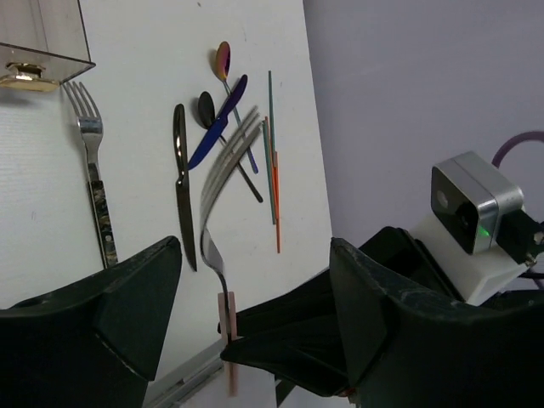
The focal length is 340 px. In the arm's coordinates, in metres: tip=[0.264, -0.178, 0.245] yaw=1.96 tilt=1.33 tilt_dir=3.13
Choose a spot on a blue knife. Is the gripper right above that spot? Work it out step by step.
Blue knife: pixel (219, 123)
Where the gripper would land: (18, 260)
Error right in the picture: about 0.222 m
Error up in the picture: about 0.211 m
Picture right, in the arm's axes = (cos(yaw), sin(yaw)) = (cos(1.96), sin(1.96)) = (-0.379, 0.925)
Picture up, in the arm's axes = (-sin(yaw), cos(yaw)) = (-0.925, -0.379)
Move = error right * picture right + error up * picture up = 0.222 * (-0.379, 0.925) + 0.211 * (-0.925, -0.379) = (-0.279, 0.125) m
Target = tip + move = (0.264, -0.178) + (-0.279, 0.125) = (-0.015, -0.053) m
Distance to move = sqrt((-0.279)^2 + 0.125^2) = 0.306 m
Lined up (within 0.02 m)? 0.306 >= 0.02, so no
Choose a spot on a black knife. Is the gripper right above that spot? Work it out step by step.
Black knife: pixel (180, 132)
Where the gripper would land: (18, 260)
Error right in the picture: about 0.152 m
Error up in the picture: about 0.171 m
Picture right, in the arm's axes = (cos(yaw), sin(yaw)) = (cos(1.96), sin(1.96)) = (-0.379, 0.925)
Picture up, in the arm's axes = (-sin(yaw), cos(yaw)) = (-0.925, -0.379)
Move = error right * picture right + error up * picture up = 0.152 * (-0.379, 0.925) + 0.171 * (-0.925, -0.379) = (-0.216, 0.076) m
Target = tip + move = (0.264, -0.178) + (-0.216, 0.076) = (0.048, -0.102) m
Distance to move = sqrt((-0.216)^2 + 0.076^2) = 0.229 m
Lined up (within 0.02 m)? 0.229 >= 0.02, so no
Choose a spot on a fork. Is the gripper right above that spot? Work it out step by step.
Fork: pixel (89, 119)
Where the gripper would land: (18, 260)
Error right in the picture: about 0.031 m
Error up in the picture: about 0.133 m
Picture right, in the arm's axes = (cos(yaw), sin(yaw)) = (cos(1.96), sin(1.96)) = (-0.379, 0.925)
Picture up, in the arm's axes = (-sin(yaw), cos(yaw)) = (-0.925, -0.379)
Move = error right * picture right + error up * picture up = 0.031 * (-0.379, 0.925) + 0.133 * (-0.925, -0.379) = (-0.135, -0.022) m
Target = tip + move = (0.264, -0.178) + (-0.135, -0.022) = (0.129, -0.200) m
Distance to move = sqrt((-0.135)^2 + (-0.022)^2) = 0.137 m
Lined up (within 0.02 m)? 0.137 >= 0.02, so no
